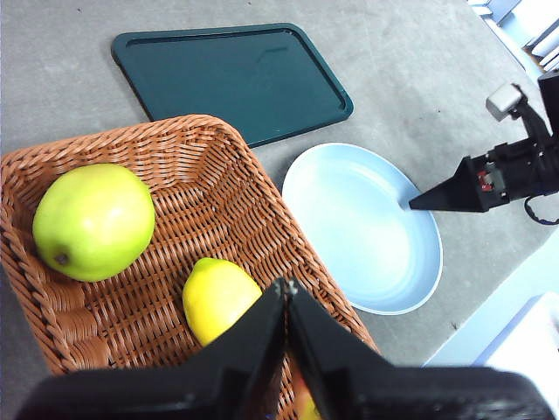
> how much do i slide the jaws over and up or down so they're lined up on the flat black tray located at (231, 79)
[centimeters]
Shift it 6.4 cm to the left and 5.3 cm up.
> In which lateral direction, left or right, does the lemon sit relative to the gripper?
Pretty sure it's left.
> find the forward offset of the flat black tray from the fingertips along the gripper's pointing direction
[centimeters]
Still 37.8 cm.
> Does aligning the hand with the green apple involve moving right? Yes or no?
No.
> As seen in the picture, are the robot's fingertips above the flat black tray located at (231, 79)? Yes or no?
No.
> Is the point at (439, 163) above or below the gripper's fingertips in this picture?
In the picture, the point at (439, 163) is above the gripper's fingertips.
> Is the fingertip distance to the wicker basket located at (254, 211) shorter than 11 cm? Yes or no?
No.
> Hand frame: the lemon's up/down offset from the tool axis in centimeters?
Should be 8.1 cm down.
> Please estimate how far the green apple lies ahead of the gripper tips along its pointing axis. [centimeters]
11.4 cm in the pointing direction.
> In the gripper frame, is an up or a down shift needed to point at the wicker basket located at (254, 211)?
To aim directly at the wicker basket located at (254, 211), the end effector must shift, in its own frame, down.
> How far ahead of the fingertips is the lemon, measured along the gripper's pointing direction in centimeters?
11.9 cm forward.
